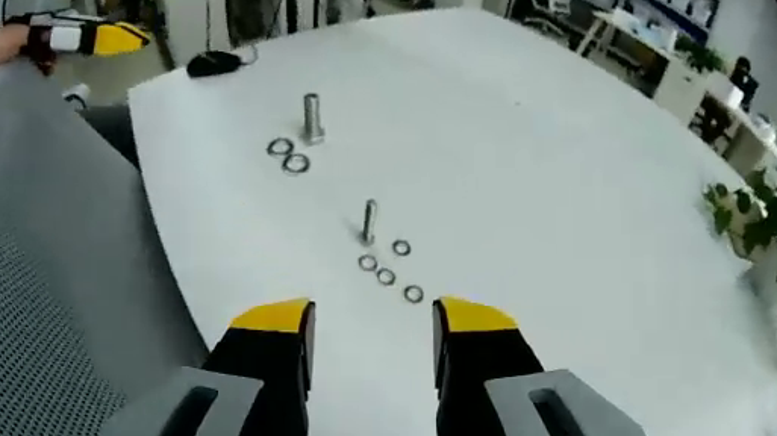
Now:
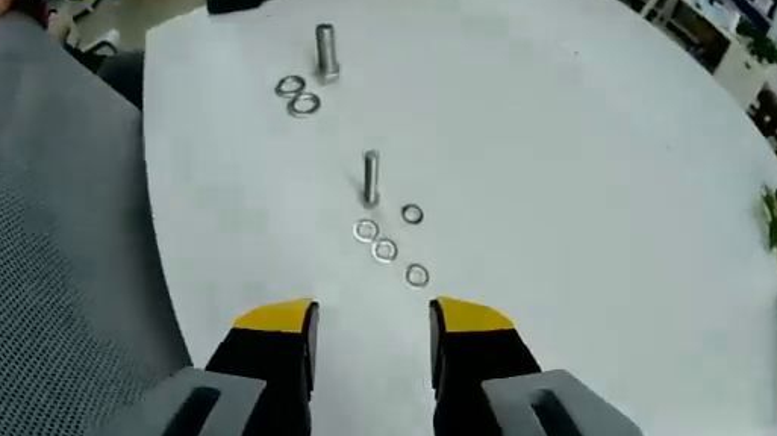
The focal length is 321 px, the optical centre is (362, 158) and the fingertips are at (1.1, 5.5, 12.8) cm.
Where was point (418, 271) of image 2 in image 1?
[414, 290]
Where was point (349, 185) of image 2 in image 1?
[346, 229]
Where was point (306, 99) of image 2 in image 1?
[298, 160]
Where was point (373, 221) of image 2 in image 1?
[372, 256]
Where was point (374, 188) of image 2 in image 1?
[371, 230]
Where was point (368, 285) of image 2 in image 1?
[371, 305]
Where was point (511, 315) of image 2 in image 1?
[512, 316]
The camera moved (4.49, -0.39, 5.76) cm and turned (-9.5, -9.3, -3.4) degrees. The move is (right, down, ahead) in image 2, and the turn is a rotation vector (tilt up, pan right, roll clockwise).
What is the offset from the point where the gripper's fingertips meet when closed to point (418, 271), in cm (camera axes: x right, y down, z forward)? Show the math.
In image 1: (414, 290)
Lens distortion: small
Corrected for the turn = (414, 290) rotated by (9.5, 9.3, 3.4) degrees = (459, 239)
Disparity in x = 459 − 418 = 41 px
Pixels from centre = 459 − 362 = 97 px
Depth = (focal length × move right − pixels from centre × move ahead) / disparity = (321 × 4.49 − 97 × 5.76) / 41 = (1441.29 − 558.72) / 41 = 882.57 / 41 = 21.5 cm
Right of the camera ≈ 4.0 cm
Down from the camera ≈ 8.1 cm
Offset = (right, down, depth) − fingertips = (4.0, 8.1, 21.5) − (1.1, 5.5, 12.8) = (2.9, 2.6, 8.7) cm
Would the fingertips close on that exact spot? no
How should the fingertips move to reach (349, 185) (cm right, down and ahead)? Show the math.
In image 1: (346, 229)
Lens distortion: small
Corrected for the turn = (346, 229) rotated by (9.5, 9.3, 3.4) degrees = (396, 175)
Disparity in x = 396 − 349 = 47 px
Pixels from centre = 396 − 362 = 34 px
Depth = (focal length × move right − pixels from centre × move ahead) / disparity = (321 × 4.49 − 34 × 5.76) / 47 = (1441.29 − 195.84) / 47 = 1245.45 / 47 = 26.5 cm
Right of the camera = (x − centre x) × depth / focal length = (349 − 362) × 26.5 / 321 = -1.1 cm
Down from the camera = (y − centre y) × depth / focal length = (185 − 158) × 26.5 / 321 = 2.2 cm
Offset = (right, down, depth) − fingertips = (-1.1, 2.2, 26.5) − (1.1, 5.5, 12.8) = (-2.2, -3.3, 13.7) cm
Would the fingertips close on that exact spot? no
